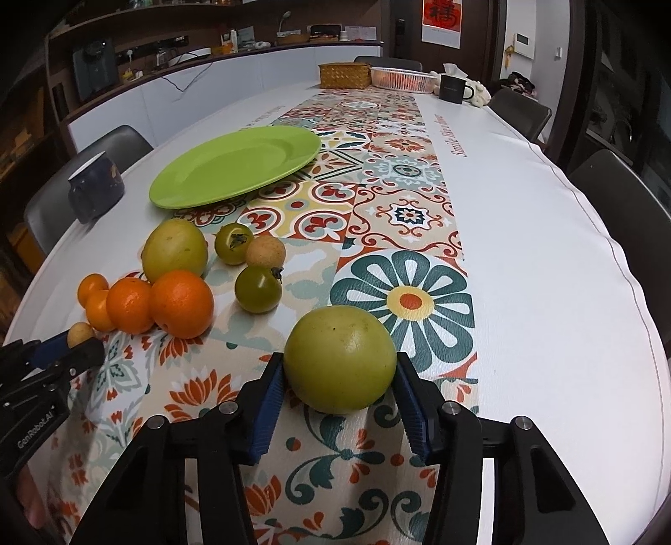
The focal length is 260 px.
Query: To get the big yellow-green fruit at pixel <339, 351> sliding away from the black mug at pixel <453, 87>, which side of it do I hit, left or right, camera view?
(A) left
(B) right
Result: (B)
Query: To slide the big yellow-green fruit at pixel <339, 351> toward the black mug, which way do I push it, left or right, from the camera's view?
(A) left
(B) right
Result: (B)
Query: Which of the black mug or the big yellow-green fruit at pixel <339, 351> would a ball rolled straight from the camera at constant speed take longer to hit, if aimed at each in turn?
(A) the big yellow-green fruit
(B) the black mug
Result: (B)
